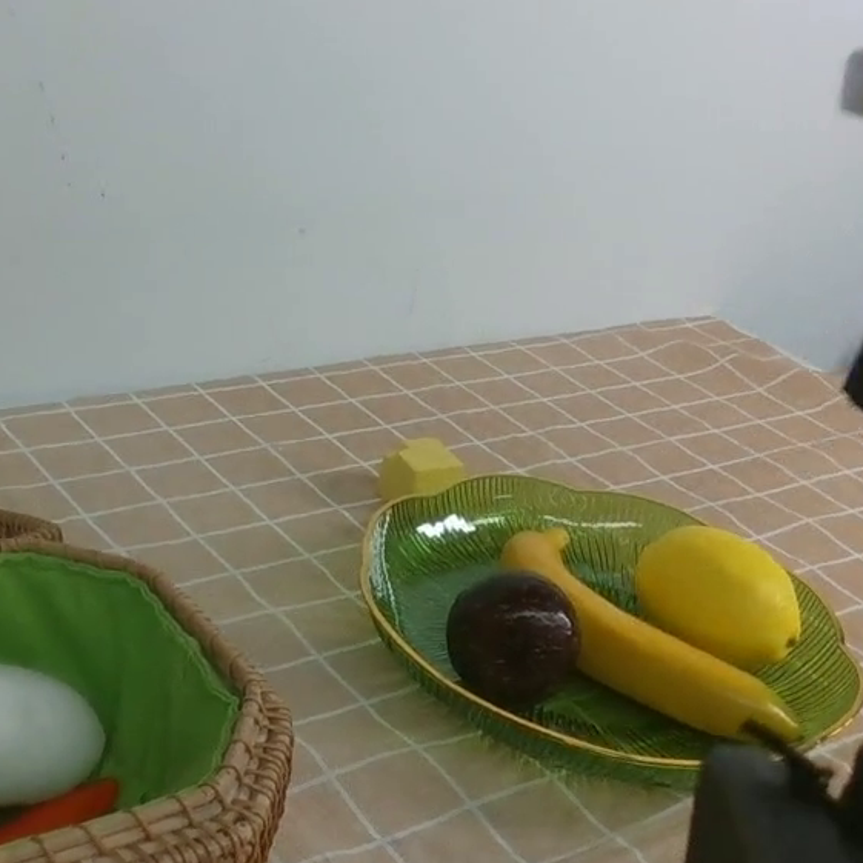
In a list sorted by increasing x-coordinate, would an object exactly at the image centre come before or after the lemon?
before

If I put my fingers on the right side of the yellow cube @ x=422, y=471, from the camera's view, are they between the yellow cube @ x=422, y=471 and the lemon?
yes

